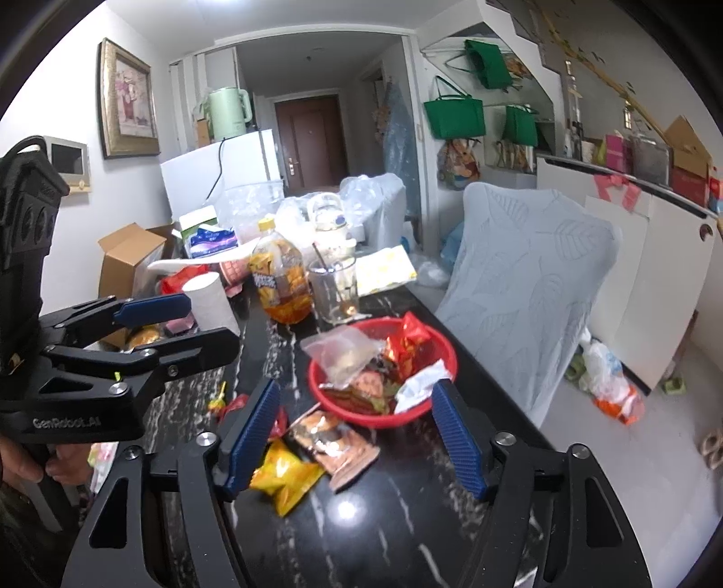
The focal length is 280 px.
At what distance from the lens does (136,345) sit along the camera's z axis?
48.0cm

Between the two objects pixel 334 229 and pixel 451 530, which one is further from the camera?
pixel 334 229

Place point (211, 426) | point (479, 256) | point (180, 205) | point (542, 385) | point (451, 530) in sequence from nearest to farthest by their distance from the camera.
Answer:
point (451, 530), point (211, 426), point (542, 385), point (479, 256), point (180, 205)

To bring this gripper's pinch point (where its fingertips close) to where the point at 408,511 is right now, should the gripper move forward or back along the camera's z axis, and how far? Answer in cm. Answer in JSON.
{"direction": "forward", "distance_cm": 8.8}

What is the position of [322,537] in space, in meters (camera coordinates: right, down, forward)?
(-0.032, 0.221, 0.202)

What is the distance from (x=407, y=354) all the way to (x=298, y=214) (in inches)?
18.17

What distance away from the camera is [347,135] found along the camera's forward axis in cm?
332.4

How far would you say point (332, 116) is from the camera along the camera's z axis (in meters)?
3.213

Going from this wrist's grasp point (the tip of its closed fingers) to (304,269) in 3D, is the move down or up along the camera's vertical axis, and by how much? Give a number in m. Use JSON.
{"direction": "up", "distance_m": 0.108}

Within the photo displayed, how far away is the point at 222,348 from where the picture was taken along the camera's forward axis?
11.9 centimetres

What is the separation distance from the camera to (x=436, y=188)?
191.4cm

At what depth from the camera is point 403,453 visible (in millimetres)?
277

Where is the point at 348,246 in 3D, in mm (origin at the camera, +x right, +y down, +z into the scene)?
(-17, -144, 631)

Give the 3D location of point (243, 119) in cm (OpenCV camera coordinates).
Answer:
(-48.0, -81.2, 91.9)

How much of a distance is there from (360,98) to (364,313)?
3338mm

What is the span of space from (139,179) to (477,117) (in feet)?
6.820

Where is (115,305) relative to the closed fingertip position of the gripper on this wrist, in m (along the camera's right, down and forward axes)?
(-0.167, -0.039, 0.010)

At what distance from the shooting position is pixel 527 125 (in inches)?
64.01

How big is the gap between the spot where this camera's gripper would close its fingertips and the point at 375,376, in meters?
0.192

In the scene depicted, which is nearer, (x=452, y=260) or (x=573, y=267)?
(x=573, y=267)

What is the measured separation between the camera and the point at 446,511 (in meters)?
0.210

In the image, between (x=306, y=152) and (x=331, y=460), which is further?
(x=306, y=152)

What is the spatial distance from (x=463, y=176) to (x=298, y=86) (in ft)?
8.225

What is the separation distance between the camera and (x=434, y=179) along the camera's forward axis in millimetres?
1878

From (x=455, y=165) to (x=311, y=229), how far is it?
5.369ft

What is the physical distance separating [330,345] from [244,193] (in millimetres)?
629

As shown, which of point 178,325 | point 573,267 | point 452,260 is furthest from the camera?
point 452,260
